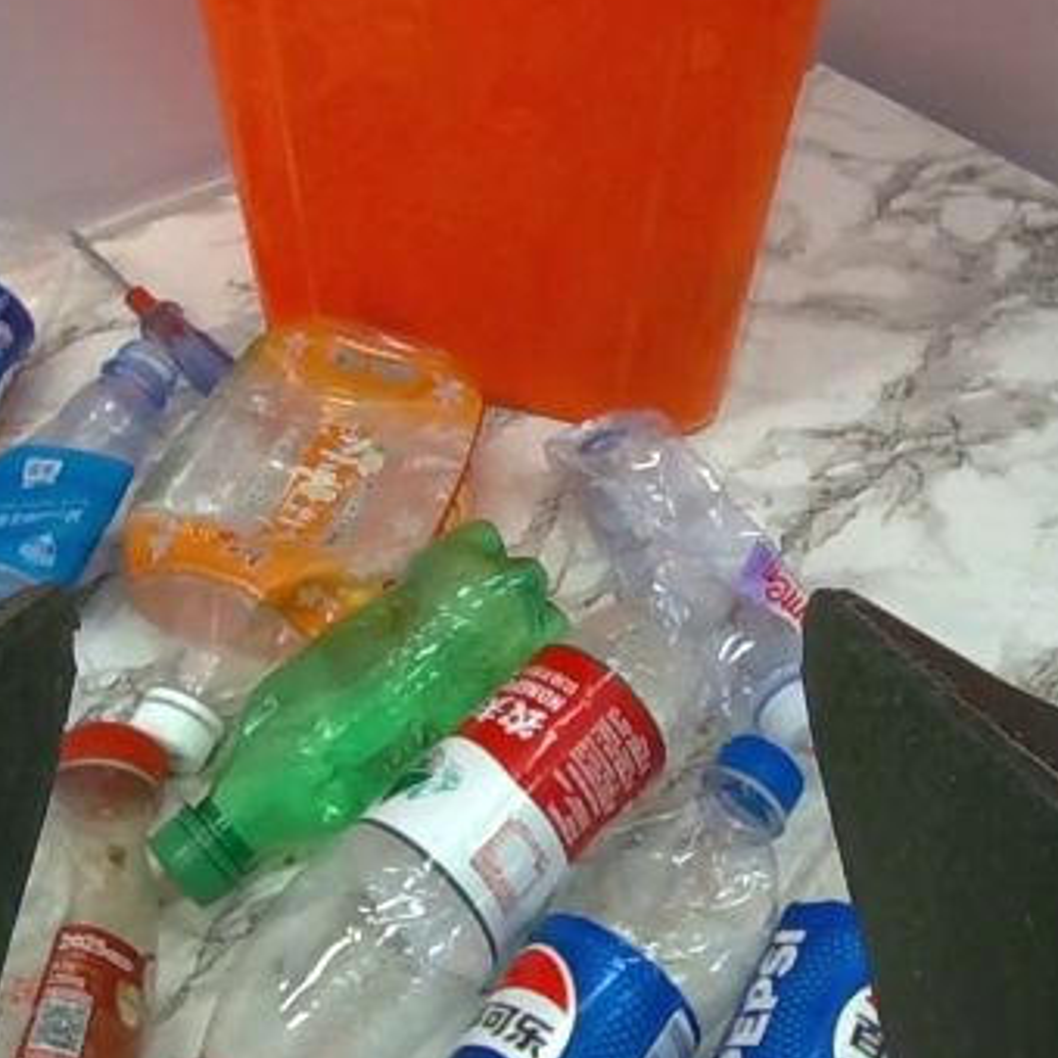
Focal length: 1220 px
### Does the green cap near (194, 844) measure under 2 cm across?
no

### Where is the green cap near (194, 844) relative to the green-capped bottle in the image, left or right?
left

